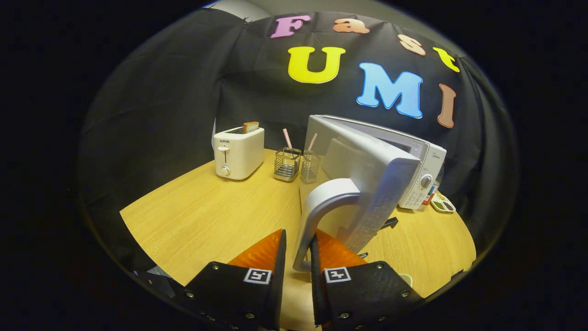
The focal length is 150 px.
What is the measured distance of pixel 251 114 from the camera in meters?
0.805

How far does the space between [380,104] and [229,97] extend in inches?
34.65

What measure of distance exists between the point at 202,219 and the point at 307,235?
0.292 m

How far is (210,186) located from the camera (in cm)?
41.8

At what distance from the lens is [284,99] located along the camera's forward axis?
2.388 ft

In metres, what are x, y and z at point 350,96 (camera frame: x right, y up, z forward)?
(0.256, 0.423, 0.628)

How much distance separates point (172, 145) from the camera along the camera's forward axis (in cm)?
59.3

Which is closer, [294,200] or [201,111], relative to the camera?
[294,200]

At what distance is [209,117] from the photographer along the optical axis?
30.96 inches

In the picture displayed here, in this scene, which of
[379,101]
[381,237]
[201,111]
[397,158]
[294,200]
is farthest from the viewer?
[201,111]

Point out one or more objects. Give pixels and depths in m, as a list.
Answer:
- white microwave oven [424, 172]: 0.305 m
- striped straw [287, 138]: 0.566 m
- light wood-grain tabletop [207, 216]: 0.295 m
- white toaster [239, 153]: 0.432 m

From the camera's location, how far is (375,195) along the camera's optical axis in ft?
0.292

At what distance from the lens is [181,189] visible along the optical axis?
375 millimetres

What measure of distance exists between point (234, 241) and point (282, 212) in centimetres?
14.2

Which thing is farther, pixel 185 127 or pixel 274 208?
pixel 185 127

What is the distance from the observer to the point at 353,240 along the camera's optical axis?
11.4 cm

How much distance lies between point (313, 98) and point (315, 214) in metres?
0.747

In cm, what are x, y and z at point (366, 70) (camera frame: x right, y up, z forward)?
(34.0, 58.1, 52.6)
